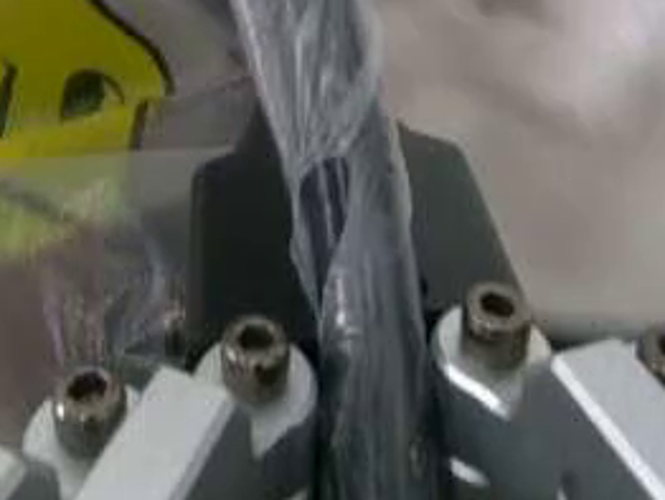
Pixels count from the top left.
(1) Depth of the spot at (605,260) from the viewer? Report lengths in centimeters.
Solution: I'd say 48.3 centimeters.
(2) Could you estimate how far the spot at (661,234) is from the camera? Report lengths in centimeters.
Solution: 46.5 centimeters from the camera.
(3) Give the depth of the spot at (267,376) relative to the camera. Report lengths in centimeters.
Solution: 8.9 centimeters or so.
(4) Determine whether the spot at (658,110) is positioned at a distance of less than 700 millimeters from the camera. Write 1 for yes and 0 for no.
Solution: 1
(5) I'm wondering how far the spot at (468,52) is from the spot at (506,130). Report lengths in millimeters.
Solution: It comes to 69 millimeters.
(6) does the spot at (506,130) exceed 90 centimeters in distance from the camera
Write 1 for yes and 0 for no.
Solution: 0
